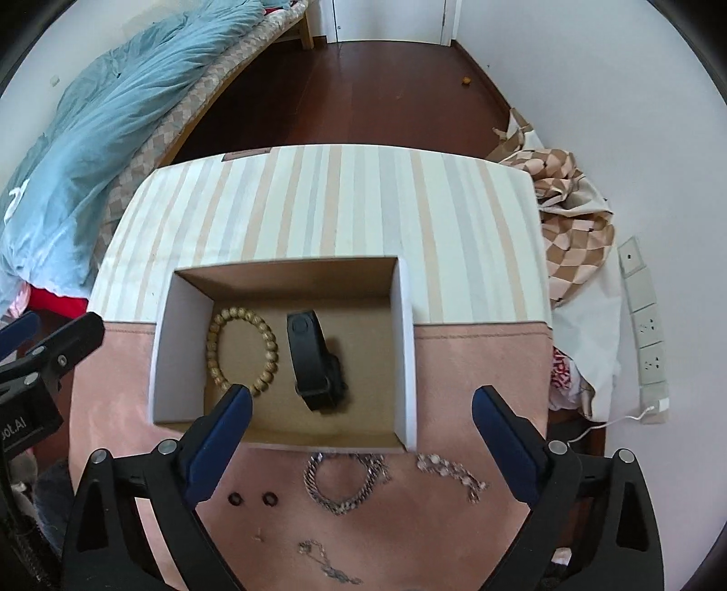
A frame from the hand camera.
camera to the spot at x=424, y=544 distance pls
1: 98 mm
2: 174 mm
2: 174 mm
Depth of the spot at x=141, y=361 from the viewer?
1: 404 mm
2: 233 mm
2: 233 mm
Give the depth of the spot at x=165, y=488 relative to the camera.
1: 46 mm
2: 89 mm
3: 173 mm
1: 46 mm
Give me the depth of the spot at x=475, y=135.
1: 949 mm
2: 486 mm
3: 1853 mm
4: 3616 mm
1: 949 mm
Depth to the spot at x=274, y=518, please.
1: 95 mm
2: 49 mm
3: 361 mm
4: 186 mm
4: 186 mm
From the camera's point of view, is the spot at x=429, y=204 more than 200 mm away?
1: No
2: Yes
2: Yes
